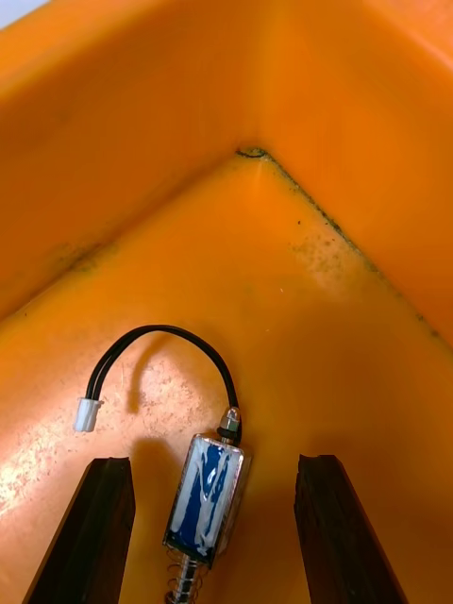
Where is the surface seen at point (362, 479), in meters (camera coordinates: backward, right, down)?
(-0.113, 0.045, 0.058)

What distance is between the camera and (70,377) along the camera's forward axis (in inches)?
4.88

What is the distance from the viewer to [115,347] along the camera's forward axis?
11.2 centimetres

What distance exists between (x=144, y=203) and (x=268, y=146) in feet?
0.17

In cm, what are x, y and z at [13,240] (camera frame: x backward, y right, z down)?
(-10.4, -5.7, -1.5)

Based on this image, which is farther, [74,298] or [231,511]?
[74,298]

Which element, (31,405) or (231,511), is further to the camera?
(31,405)

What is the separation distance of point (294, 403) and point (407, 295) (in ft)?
0.17

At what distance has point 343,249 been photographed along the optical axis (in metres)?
0.13

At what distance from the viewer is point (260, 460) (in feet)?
0.38

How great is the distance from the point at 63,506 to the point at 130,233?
0.09 meters

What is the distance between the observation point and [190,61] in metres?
0.10

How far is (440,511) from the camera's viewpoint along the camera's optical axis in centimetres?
11.1

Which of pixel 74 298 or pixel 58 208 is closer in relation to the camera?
pixel 58 208

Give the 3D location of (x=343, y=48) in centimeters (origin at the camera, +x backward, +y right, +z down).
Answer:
(-8.8, 3.0, -5.8)

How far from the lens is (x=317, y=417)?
0.12m

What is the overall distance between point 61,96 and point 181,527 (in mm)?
111

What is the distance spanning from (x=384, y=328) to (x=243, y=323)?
0.156 ft

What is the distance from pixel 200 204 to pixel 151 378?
6.6 cm

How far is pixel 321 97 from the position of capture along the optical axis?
103 millimetres

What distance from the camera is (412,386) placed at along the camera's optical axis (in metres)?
0.12
